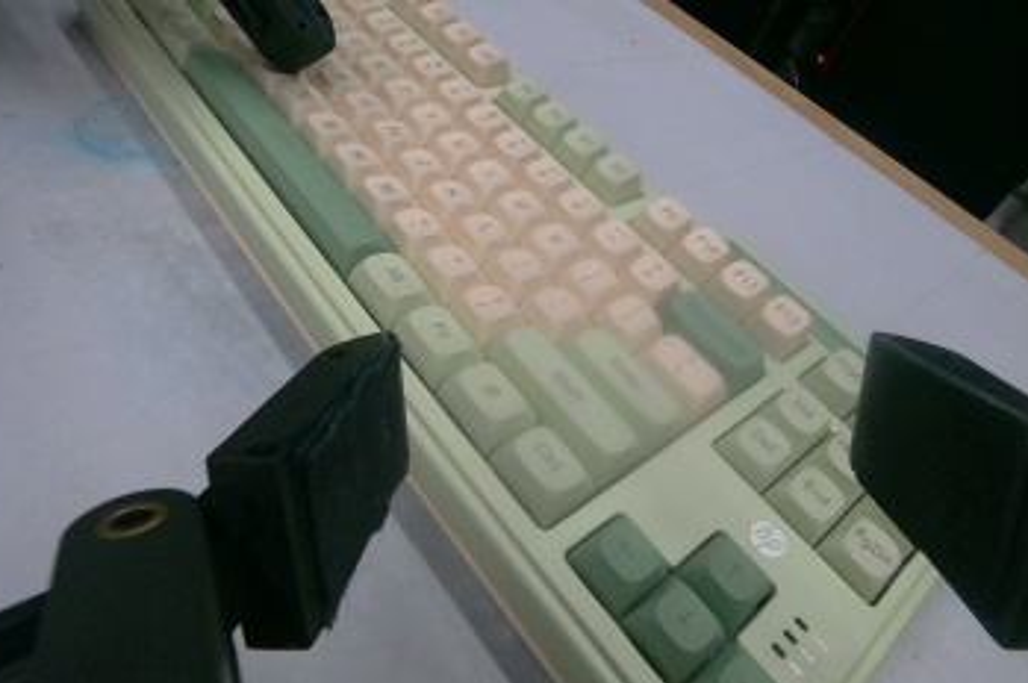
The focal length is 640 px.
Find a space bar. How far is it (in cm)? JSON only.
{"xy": [331, 216], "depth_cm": 19.2}
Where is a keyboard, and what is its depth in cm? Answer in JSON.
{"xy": [634, 378], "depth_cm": 18.3}
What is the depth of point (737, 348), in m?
0.199
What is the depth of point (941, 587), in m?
0.207
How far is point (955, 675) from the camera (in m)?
0.187
